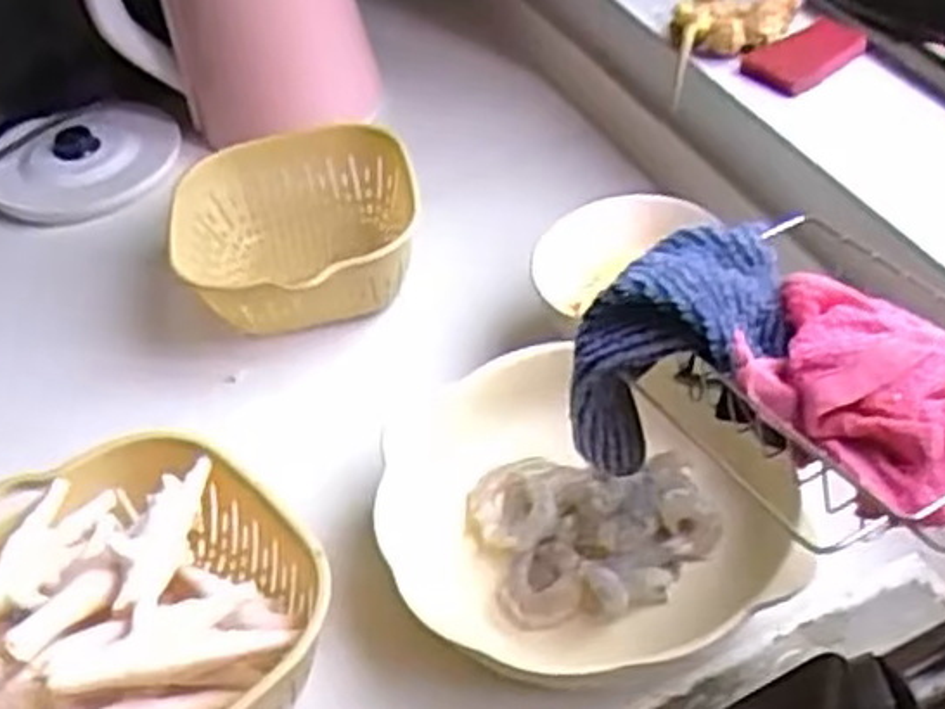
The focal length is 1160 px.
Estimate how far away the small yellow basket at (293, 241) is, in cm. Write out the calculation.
Edge pixels: (168, 216), (418, 216)
Actual size ~ 18.0 cm
Size in the image = 418 - 168 = 250 px
Distance = focal length * actual size / size in the image = 1160 * 18.0 / 250 = 83.5 cm
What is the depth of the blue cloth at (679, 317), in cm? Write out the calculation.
Edge pixels: (571, 420), (776, 255)
Actual size ~ 12.9 cm
Size in the image = sqrt((776 - 571)**2 + (420 - 255)**2) = 263 px
Distance = focal length * actual size / size in the image = 1160 * 12.9 / 263 = 56.9 cm
